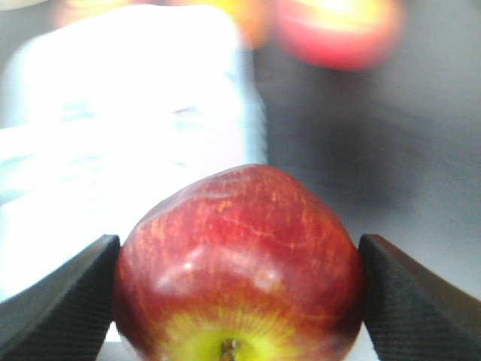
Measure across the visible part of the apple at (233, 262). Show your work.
Actual size ≈ 7.0 cm
Endpoints: (117, 262), (361, 262)
Size in the image = 361 - 117 = 244 px
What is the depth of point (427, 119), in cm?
33.9
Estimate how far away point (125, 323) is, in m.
0.103
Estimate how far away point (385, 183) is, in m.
0.325
